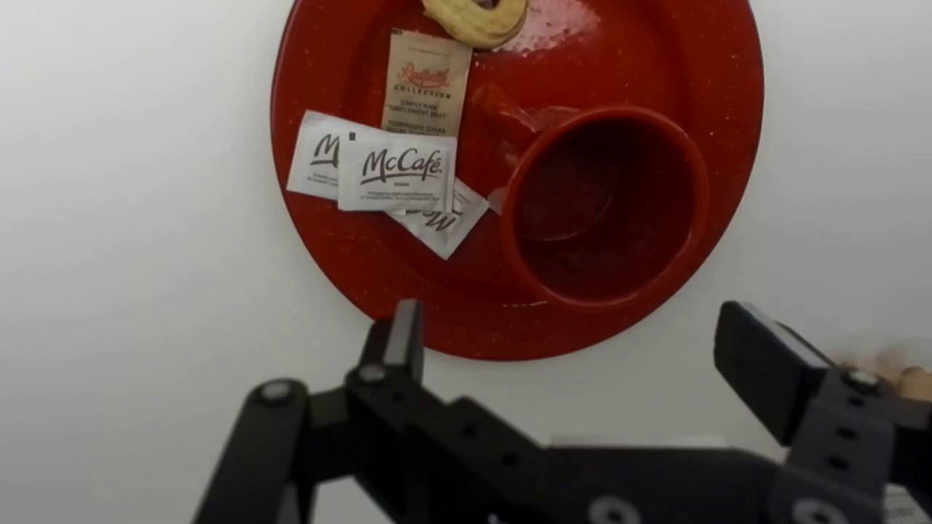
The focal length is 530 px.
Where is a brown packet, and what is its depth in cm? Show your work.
Position in the image: (428, 59)
Endpoints: (421, 133), (432, 37)
Apparent size = √((432 − 421)² + (133 − 37)²) = 97 px
Actual size ≈ 4.9 cm
Depth = focal length × actual size / apparent size = 530 × 4.9 / 97 = 26.8 cm
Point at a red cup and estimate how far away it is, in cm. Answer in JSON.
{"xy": [606, 188], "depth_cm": 31.2}
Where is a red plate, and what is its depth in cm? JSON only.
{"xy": [661, 55], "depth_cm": 28.8}
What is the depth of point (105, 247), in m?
0.293
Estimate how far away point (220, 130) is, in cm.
28.1
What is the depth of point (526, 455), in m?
0.085
